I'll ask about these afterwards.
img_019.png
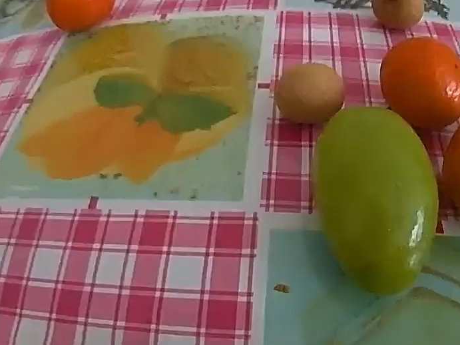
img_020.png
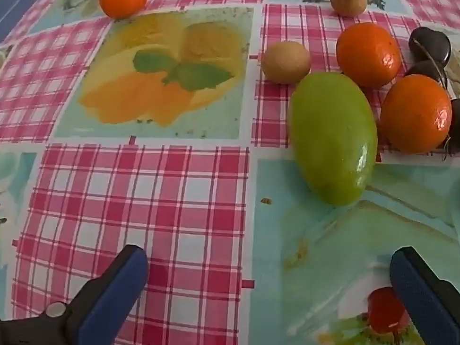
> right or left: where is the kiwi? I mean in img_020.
Right.
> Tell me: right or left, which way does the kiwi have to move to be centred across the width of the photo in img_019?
Left.
